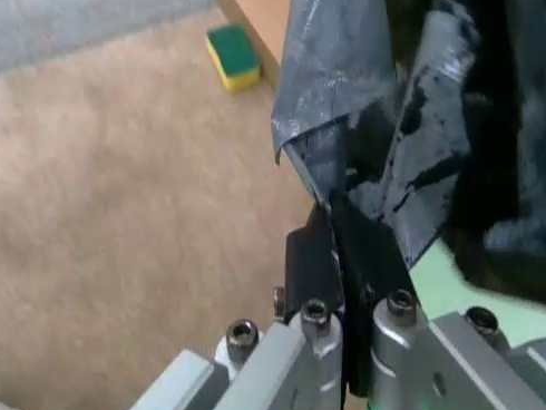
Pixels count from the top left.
- Pick the nearer of the spot at (144, 117) and the spot at (148, 19).
= spot at (144, 117)
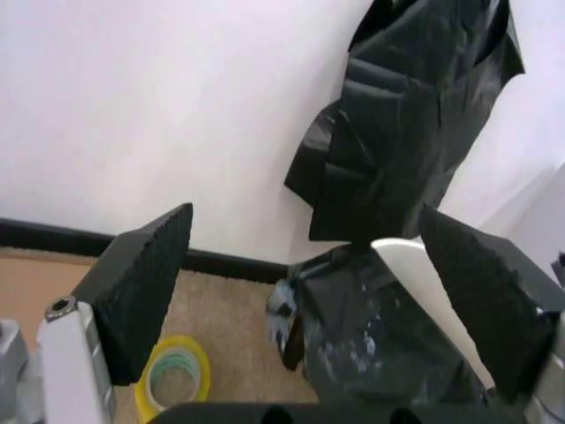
- Pick the nearer of the spot at (8, 177) and the spot at (18, 66).
= spot at (18, 66)
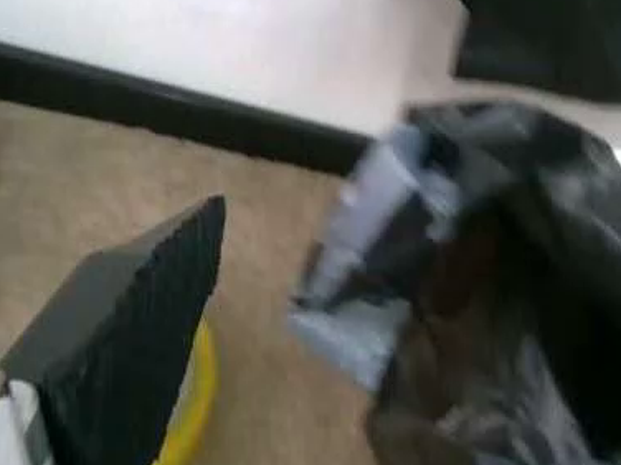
- Pick the nearer of the spot at (271, 399) and the spot at (63, 418).
= spot at (63, 418)
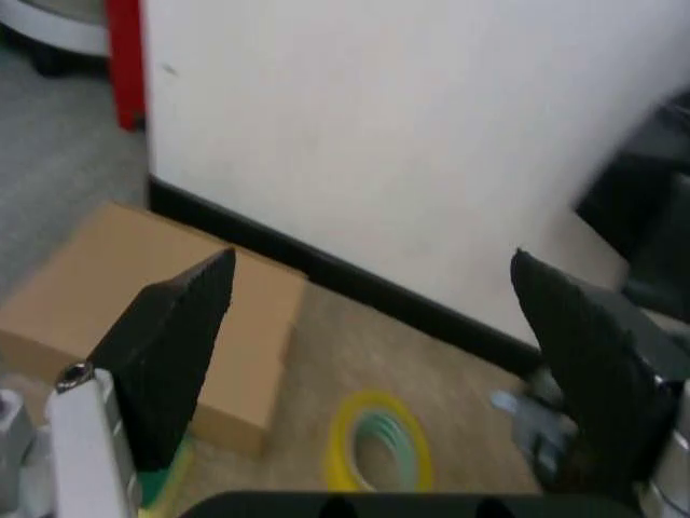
- Pick the nearer of the spot at (96, 83) and the spot at (396, 259).
= spot at (396, 259)
